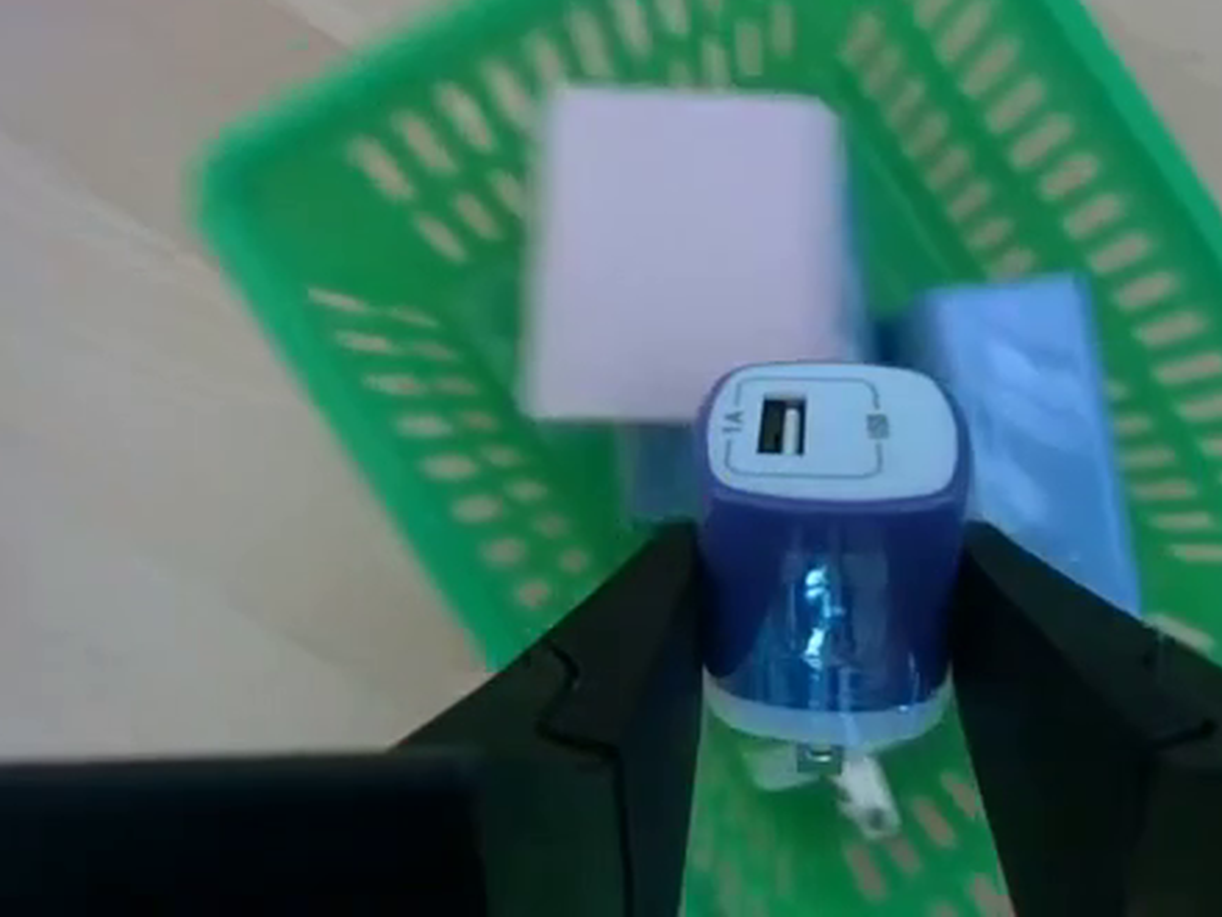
- Grasp planning: width of the blue plug-in charger at <829, 440>?
- 26mm
- Actual length of the blue plug-in charger at <829, 440>, please.
- 41mm
- Calculate the distance from the blue plug-in charger at <829, 440> to the green basket at <909, 18>.
- 81mm
- Which lies at a shorter distance from the camera: the blue plug-in charger at <829, 440> or the green basket at <909, 18>?
- The blue plug-in charger
